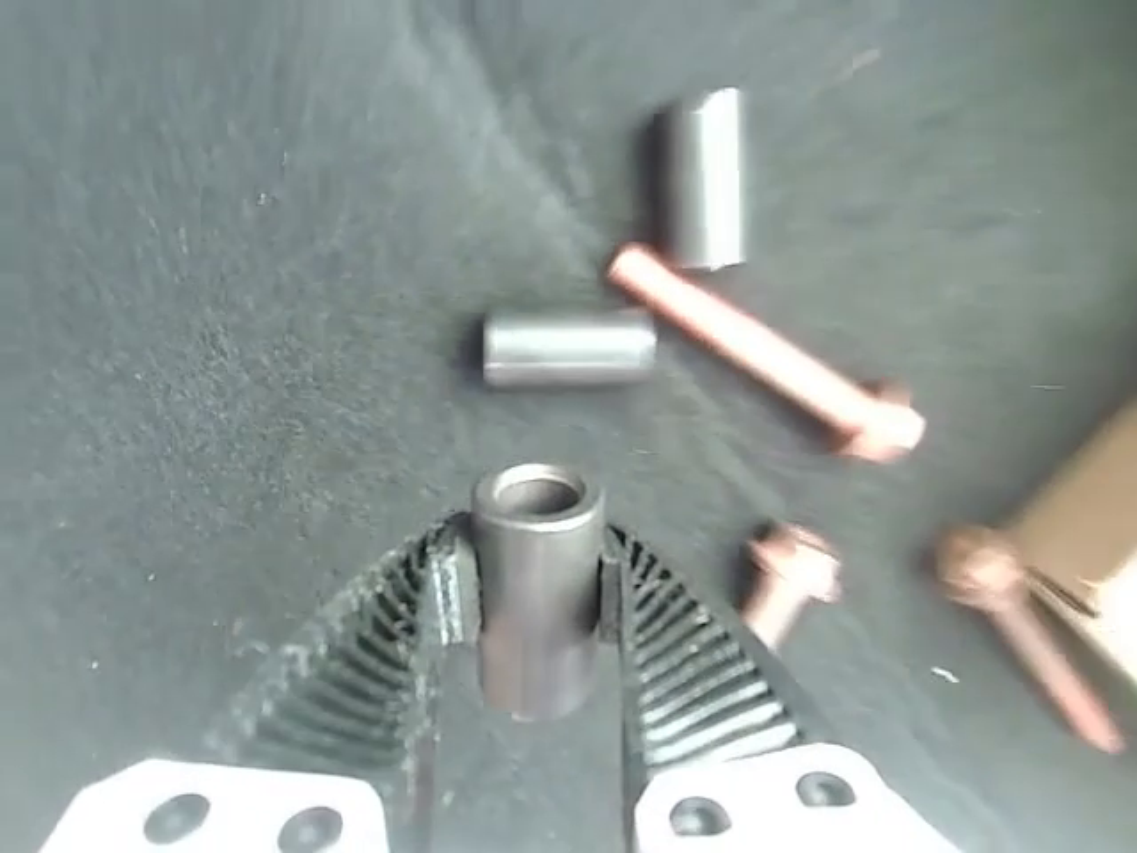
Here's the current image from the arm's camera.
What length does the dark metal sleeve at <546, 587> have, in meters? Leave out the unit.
0.042
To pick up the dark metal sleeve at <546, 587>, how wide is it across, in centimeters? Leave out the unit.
1.8
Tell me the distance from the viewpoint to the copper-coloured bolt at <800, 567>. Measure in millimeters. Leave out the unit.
206
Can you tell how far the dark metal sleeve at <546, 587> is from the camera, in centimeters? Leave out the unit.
11.9
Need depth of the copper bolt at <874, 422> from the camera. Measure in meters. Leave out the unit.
0.198
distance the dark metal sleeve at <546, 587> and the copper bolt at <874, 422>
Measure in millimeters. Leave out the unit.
114
